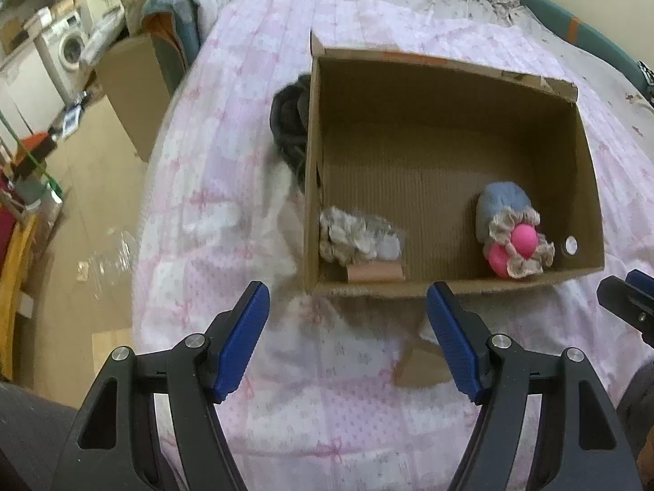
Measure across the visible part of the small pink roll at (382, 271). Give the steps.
Physical span ≈ 5.1 cm
Endpoints: (347, 272), (402, 271)
Apparent span = √((402 - 347)² + (272 - 271)²) = 55 px
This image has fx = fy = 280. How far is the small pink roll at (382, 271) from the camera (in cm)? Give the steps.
Depth = focal length × physical span / apparent span = 280 × 5.1 / 55 = 26.0 cm
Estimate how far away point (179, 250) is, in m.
0.26
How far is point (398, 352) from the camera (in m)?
0.22
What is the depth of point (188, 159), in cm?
31.6
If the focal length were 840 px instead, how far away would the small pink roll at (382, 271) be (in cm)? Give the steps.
Depth = focal length × physical span / apparent span = 840 × 5.1 / 55 = 77.9 cm
